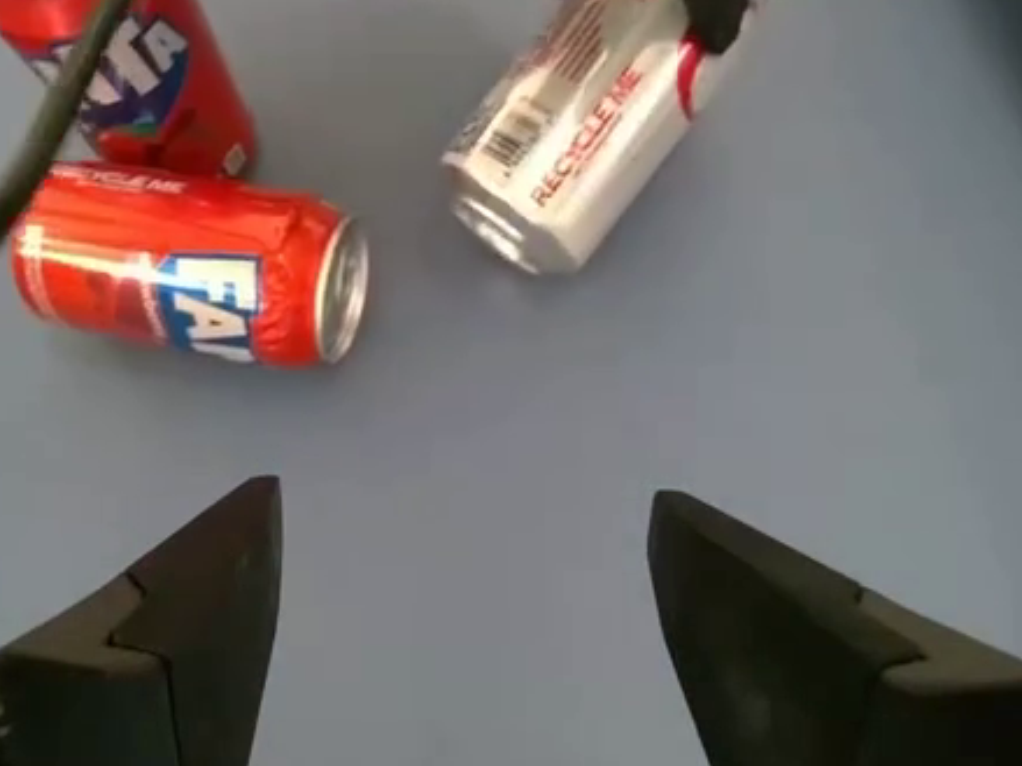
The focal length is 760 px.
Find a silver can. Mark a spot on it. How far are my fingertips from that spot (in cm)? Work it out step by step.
Where the fingertips would meet: pixel (474, 524), depth: about 10.9 cm
Silver can: pixel (573, 124), depth: about 23.8 cm
Ahead = object depth - fingertip depth = 23.8 - 10.9 = 12.9 cm
Right of the fingertips: about 4.4 cm
Down from the fingertips: about -10.5 cm
Distance = sqrt(ahead^2 + right^2 + down^2) = sqrt(12.9^2 + 4.4^2 + (-10.5)^2) = 17.2 cm
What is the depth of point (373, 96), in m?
0.362
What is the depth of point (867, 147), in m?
0.320
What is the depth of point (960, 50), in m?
0.334
